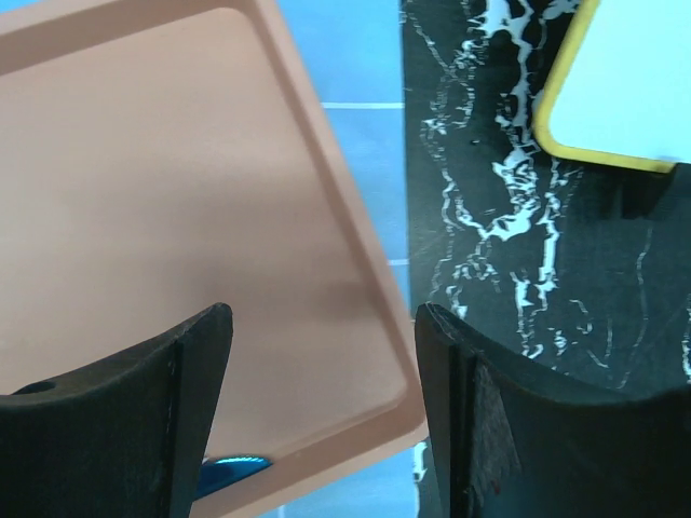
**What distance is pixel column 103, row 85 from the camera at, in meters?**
approx. 0.195 m

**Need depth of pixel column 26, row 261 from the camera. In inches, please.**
approx. 7.8 in

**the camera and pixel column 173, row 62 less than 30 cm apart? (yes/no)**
yes

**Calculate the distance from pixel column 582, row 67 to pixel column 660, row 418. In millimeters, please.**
approx. 187 mm

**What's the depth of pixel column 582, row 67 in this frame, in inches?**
approx. 7.2 in

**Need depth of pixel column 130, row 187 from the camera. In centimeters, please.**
approx. 20.1 cm

